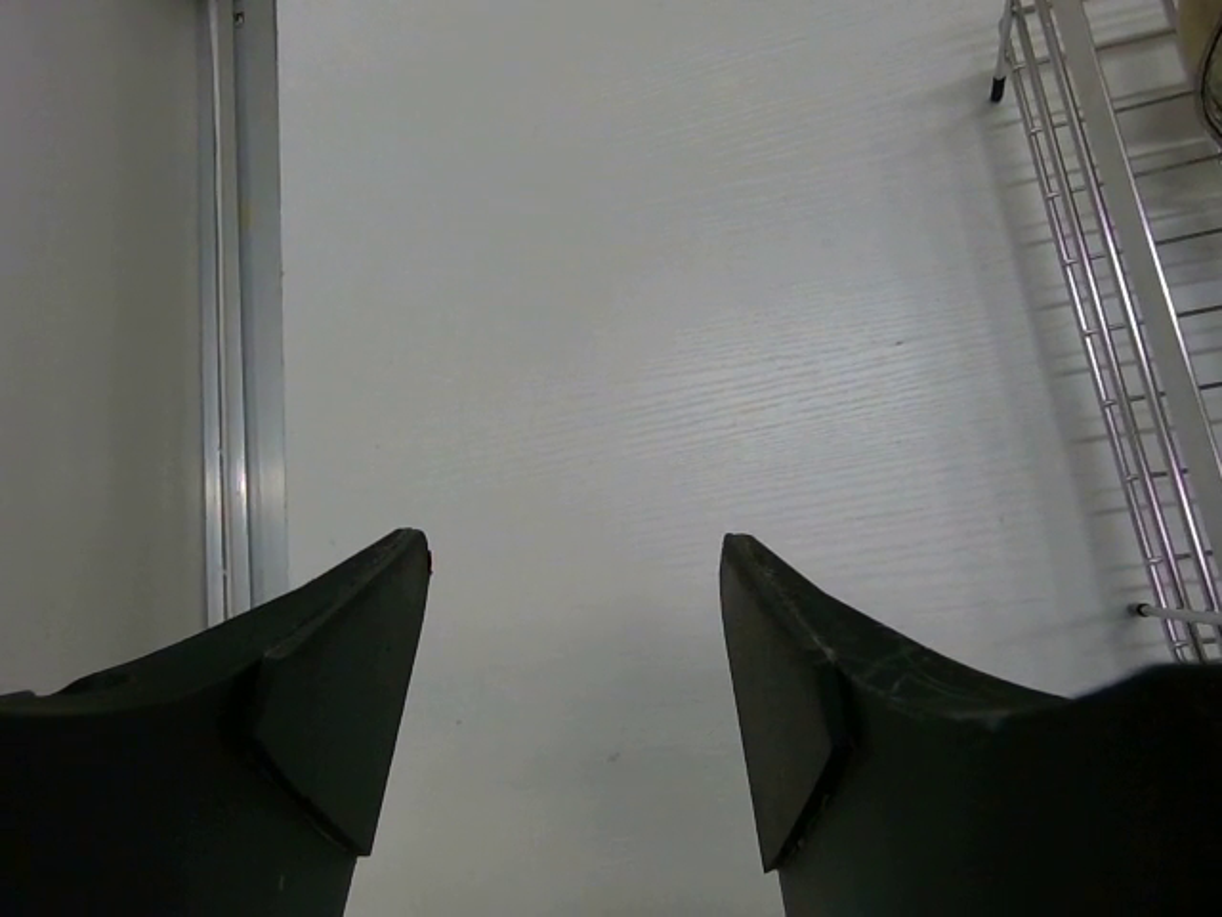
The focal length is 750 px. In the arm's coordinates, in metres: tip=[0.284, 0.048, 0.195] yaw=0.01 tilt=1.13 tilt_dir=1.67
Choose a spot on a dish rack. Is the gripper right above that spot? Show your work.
Dish rack: at (1093, 71)
Going straight down, the gripper lands at: (670, 603)
Error right in the picture: about 0.145 m
Error up in the picture: about 0.150 m
Picture right, in the arm's axes = (cos(yaw), sin(yaw)) = (cos(0.01), sin(0.01)) = (1.000, 0.010)
Picture up, in the arm's axes = (-sin(yaw), cos(yaw)) = (-0.010, 1.000)
Move = error right * picture right + error up * picture up = 0.145 * (1.000, 0.010) + 0.150 * (-0.010, 1.000) = (0.143, 0.151) m
New position = tip + move = (0.284, 0.048) + (0.143, 0.151) = (0.427, 0.199) m
Length of the move = sqrt(0.143^2 + 0.151^2) = 0.208 m
Lined up (within 0.02 m)? 0.208 >= 0.02, so no
